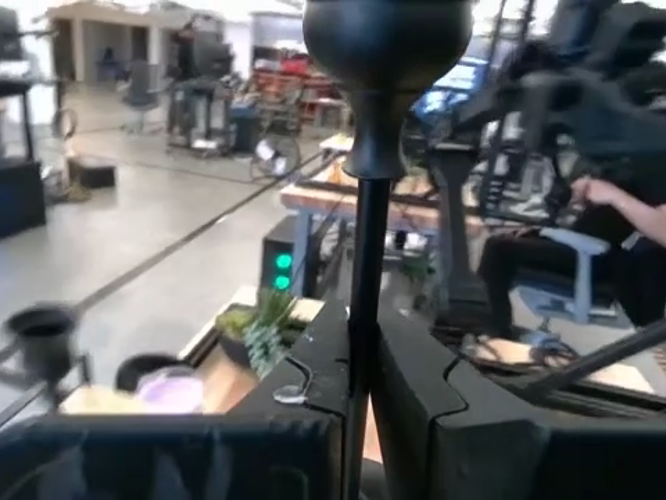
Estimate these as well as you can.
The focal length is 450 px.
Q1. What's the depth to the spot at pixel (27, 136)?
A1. Roughly 370.1 centimeters.

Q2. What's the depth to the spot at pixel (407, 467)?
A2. Roughly 7.4 centimeters.

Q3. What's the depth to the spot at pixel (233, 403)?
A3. Roughly 62.2 centimeters.

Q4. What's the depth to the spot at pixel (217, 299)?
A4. Roughly 261.5 centimeters.

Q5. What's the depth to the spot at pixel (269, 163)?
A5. Roughly 554.2 centimeters.

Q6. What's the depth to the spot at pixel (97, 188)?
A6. Roughly 430.3 centimeters.

